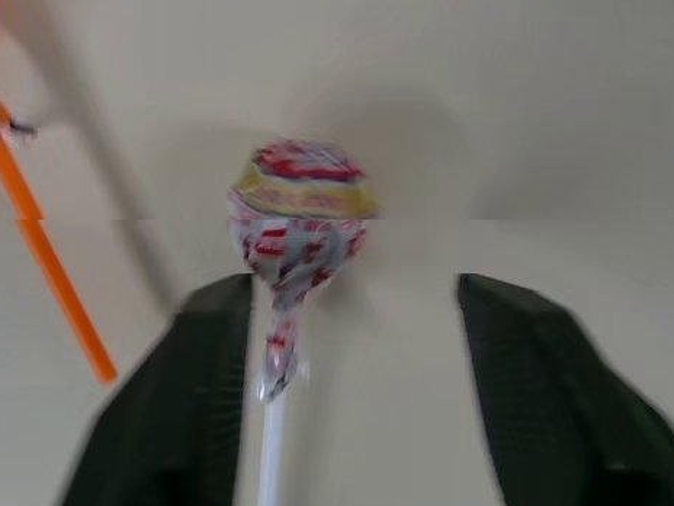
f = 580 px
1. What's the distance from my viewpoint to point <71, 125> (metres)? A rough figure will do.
Maybe 0.12 metres.
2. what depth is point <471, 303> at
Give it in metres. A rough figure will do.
Around 0.10 metres.
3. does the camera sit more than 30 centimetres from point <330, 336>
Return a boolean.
False
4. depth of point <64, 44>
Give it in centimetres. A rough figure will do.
About 12 centimetres.
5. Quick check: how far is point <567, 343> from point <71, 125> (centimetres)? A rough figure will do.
Estimated: 11 centimetres.
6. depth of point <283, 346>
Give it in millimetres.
Looks like 119 millimetres.
